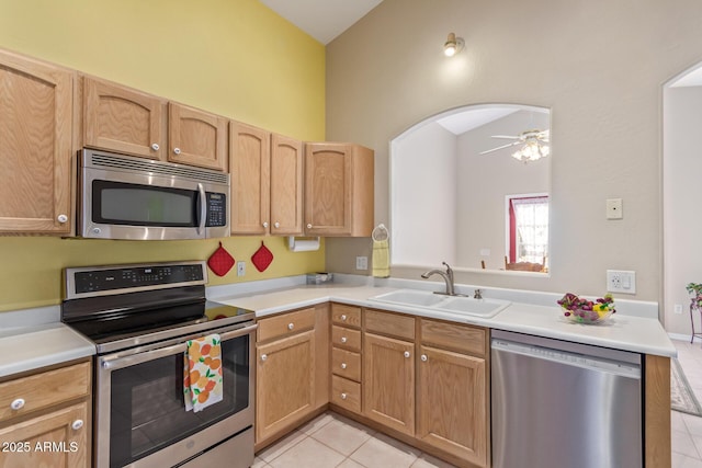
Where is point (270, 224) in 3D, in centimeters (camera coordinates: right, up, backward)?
(-58, 7, -241)

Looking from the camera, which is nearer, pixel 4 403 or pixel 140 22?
pixel 4 403

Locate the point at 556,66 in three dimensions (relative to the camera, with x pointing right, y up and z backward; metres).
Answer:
(1.28, 1.05, -2.10)

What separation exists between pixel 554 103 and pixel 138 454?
2900 millimetres

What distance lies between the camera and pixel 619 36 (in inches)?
75.2

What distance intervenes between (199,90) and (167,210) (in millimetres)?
1022

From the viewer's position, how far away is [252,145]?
2.28 meters

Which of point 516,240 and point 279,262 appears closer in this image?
point 279,262

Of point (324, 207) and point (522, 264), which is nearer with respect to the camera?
point (324, 207)

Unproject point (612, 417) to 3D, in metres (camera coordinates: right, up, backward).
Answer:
(1.12, -0.78, -1.44)

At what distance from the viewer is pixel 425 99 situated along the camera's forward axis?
2.69m

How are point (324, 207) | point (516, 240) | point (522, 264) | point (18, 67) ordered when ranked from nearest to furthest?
point (18, 67) → point (324, 207) → point (522, 264) → point (516, 240)

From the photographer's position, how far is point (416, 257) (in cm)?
388

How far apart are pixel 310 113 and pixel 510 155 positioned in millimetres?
3805

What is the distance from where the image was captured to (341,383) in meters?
2.39

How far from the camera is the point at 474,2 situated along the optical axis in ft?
8.01

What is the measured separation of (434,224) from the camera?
4.80 metres

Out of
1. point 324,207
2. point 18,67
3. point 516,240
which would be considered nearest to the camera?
point 18,67

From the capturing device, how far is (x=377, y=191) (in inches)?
116

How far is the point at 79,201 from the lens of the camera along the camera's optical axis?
151 cm

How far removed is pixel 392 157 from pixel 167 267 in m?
1.89

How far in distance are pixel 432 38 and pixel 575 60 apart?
1.06 meters

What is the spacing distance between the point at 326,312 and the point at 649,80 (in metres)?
2.36
